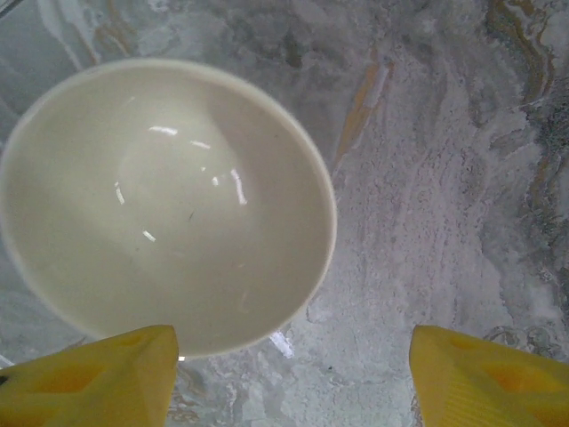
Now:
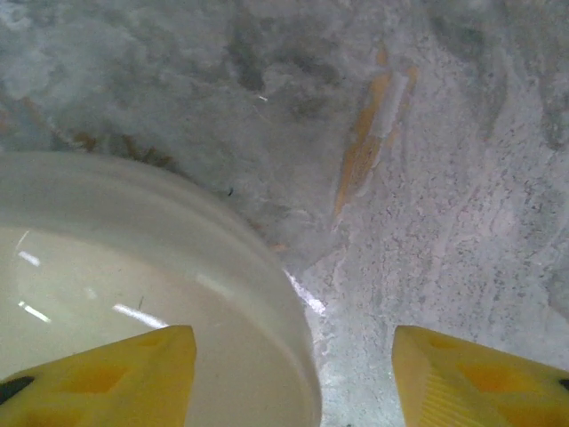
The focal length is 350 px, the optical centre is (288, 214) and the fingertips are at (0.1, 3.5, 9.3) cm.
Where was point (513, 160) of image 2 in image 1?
[452, 132]
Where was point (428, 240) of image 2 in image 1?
[398, 188]
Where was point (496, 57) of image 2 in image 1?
[440, 63]
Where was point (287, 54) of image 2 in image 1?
[318, 46]
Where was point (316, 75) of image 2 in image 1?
[333, 61]
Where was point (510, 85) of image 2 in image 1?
[449, 81]
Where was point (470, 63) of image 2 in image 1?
[425, 65]
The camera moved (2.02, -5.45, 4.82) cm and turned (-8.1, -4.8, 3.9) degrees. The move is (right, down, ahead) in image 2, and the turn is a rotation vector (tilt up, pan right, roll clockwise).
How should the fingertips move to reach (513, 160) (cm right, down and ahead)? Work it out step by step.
Match in image 1: (452, 132)
Lens distortion: small
With the camera's turn undone = (452, 132) rotated by (8.1, 4.8, -3.9) degrees = (490, 59)
Disparity in y = 59 − 160 = -101 px
Pixels from centre = 59 − 214 = -155 px
Depth = (focal length × move down − pixels from centre × move ahead) / disparity = (350 × (-5.45) − (-155) × 4.82) / (-101) = (-1907.5 − (-747.1)) / (-101) = -1160.4 / (-101) = 11.5 cm
Right of the camera = (x − centre x) × depth / focal length = (513 − 288) × 11.5 / 350 = 7.4 cm
Down from the camera = (y − centre y) × depth / focal length = (160 − 214) × 11.5 / 350 = -1.8 cm
Offset = (right, down, depth) − fingertips = (7.4, -1.8, 11.5) − (0.1, 3.5, 9.3) = (7.3, -5.3, 2.2) cm
If I closed now, would that point be between the fingertips? no
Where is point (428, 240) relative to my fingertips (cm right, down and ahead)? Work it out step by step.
Match in image 1: (398, 188)
Lens distortion: small
With the camera's turn undone = (398, 188) rotated by (8.1, 4.8, -3.9) degrees = (430, 127)
Disparity in y = 127 − 240 = -113 px
Pixels from centre = 127 − 214 = -87 px
Depth = (focal length × move down − pixels from centre × move ahead) / disparity = (350 × (-5.45) − (-87) × 4.82) / (-113) = (-1907.5 − (-419.34)) / (-113) = -1488.16 / (-113) = 13.2 cm
Right of the camera = (x − centre x) × depth / focal length = (428 − 288) × 13.2 / 350 = 5.3 cm
Down from the camera = (y − centre y) × depth / focal length = (240 − 214) × 13.2 / 350 = 1.0 cm
Offset = (right, down, depth) − fingertips = (5.3, 1.0, 13.2) − (0.1, 3.5, 9.3) = (5.2, -2.5, 3.9) cm
If I closed now, would that point be between the fingertips? no
